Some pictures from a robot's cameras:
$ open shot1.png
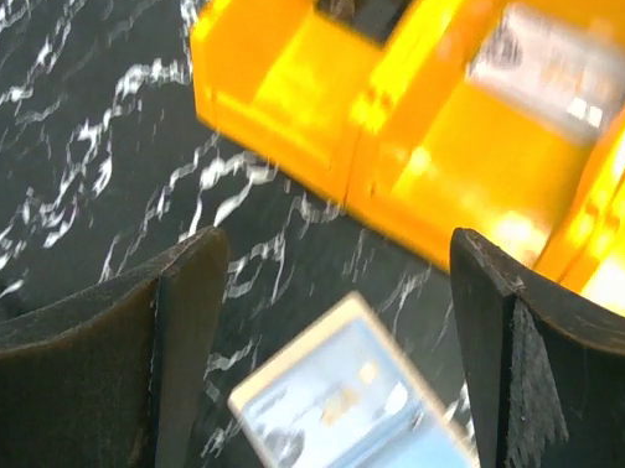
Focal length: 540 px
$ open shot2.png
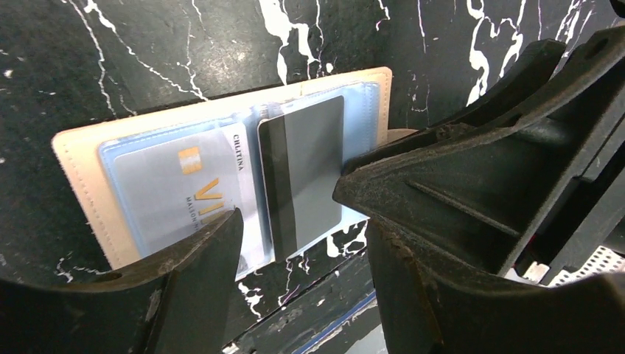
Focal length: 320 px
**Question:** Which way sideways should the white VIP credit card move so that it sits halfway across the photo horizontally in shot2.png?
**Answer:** right

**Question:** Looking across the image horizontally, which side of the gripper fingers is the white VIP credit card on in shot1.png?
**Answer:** right

